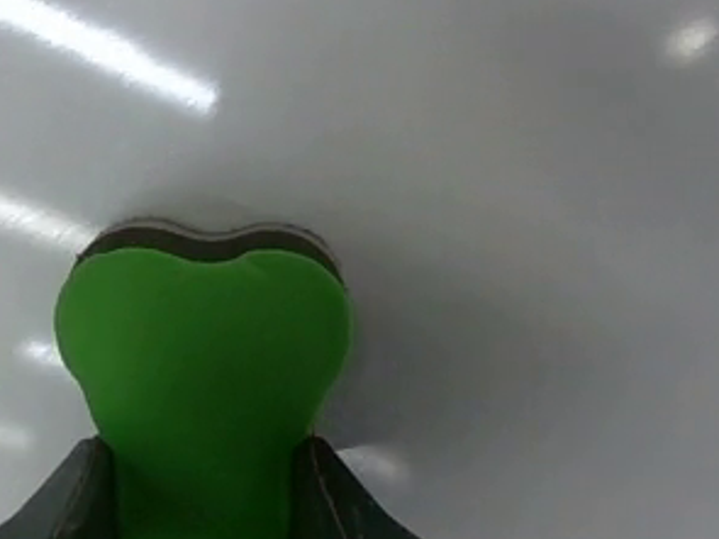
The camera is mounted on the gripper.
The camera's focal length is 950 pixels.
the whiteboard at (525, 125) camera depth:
138 millimetres.
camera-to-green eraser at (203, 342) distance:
135 millimetres.
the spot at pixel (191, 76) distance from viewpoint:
139 millimetres.
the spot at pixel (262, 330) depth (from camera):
136 millimetres.
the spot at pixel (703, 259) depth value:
142 millimetres.
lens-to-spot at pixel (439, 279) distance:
147 millimetres.
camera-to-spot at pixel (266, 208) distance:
147 millimetres.
